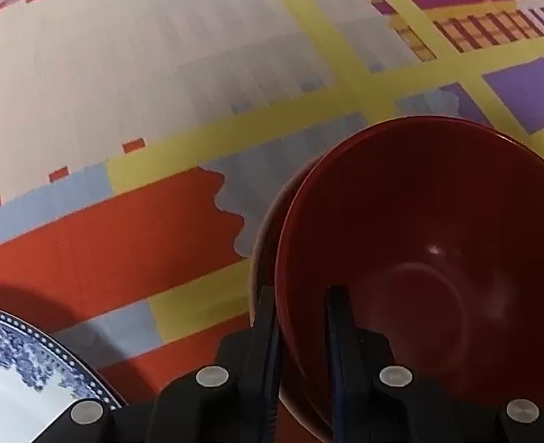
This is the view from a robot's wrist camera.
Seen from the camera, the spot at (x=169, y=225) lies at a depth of 0.211 metres.
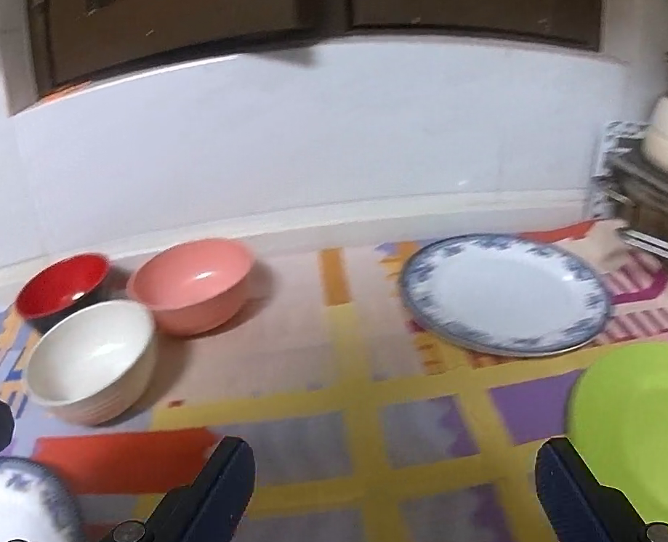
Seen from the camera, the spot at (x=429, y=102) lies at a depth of 0.468 metres.
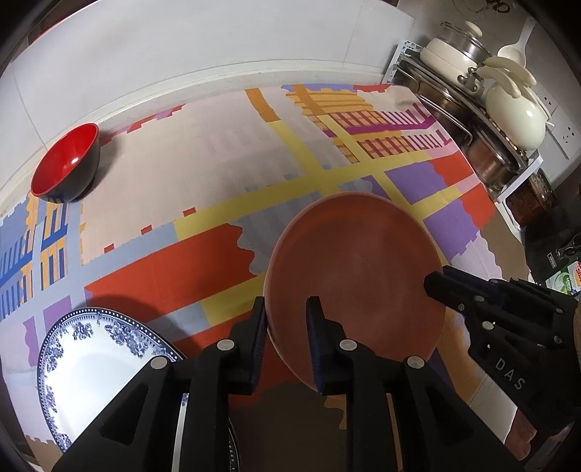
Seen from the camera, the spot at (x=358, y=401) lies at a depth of 0.048 metres.
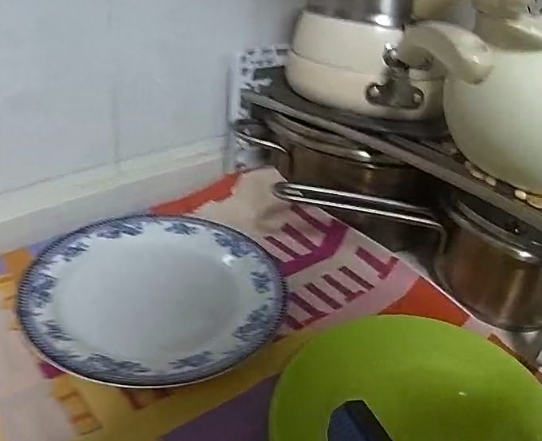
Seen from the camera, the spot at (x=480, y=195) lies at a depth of 0.357 metres.
